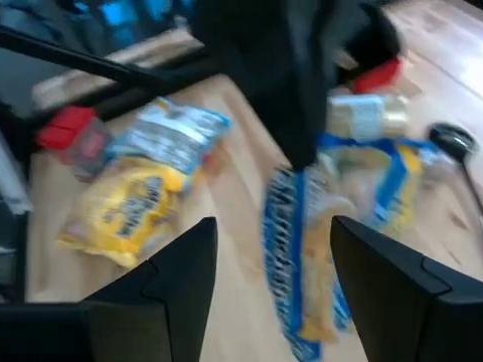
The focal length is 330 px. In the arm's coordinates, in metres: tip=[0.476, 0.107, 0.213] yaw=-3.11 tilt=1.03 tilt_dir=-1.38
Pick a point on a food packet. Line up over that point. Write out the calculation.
Food packet: pixel (116, 226)
Spot straight below the gripper: (299, 277)
Offset right in the picture ≈ -0.197 m
Offset up in the picture ≈ 0.113 m
Picture right, in the arm's axes = (cos(yaw), sin(yaw)) = (cos(-3.11), sin(-3.11)) = (-1.000, -0.032)
Picture up, in the arm's axes = (-sin(yaw), cos(yaw)) = (0.032, -1.000)
Move = offset right · picture right + offset up · picture up = -0.197 · (-1.000, -0.032) + 0.113 · (0.032, -1.000) = (0.201, -0.107) m
Goal = tip + move = (0.476, 0.107) + (0.201, -0.107) = (0.677, 0.000) m
Distance to move = √(0.201² + (-0.107)²) = 0.228 m
Lined up already (within 0.02 m)? 0.228 ≥ 0.02, so no
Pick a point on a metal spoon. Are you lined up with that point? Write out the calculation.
Metal spoon: pixel (451, 139)
Spot straight below the gripper: (299, 277)
Offset right in the picture ≈ 0.166 m
Offset up in the picture ≈ 0.206 m
Picture right, in the arm's axes = (cos(yaw), sin(yaw)) = (cos(-3.11), sin(-3.11)) = (-1.000, -0.032)
Picture up, in the arm's axes = (-sin(yaw), cos(yaw)) = (0.032, -1.000)
Move = offset right · picture right + offset up · picture up = 0.166 · (-1.000, -0.032) + 0.206 · (0.032, -1.000) = (-0.159, -0.211) m
Goal = tip + move = (0.476, 0.107) + (-0.159, -0.211) = (0.317, -0.104) m
Distance to move = √((-0.159)² + (-0.211)²) = 0.264 m
Lined up (within 0.02 m)? 0.264 ≥ 0.02, so no
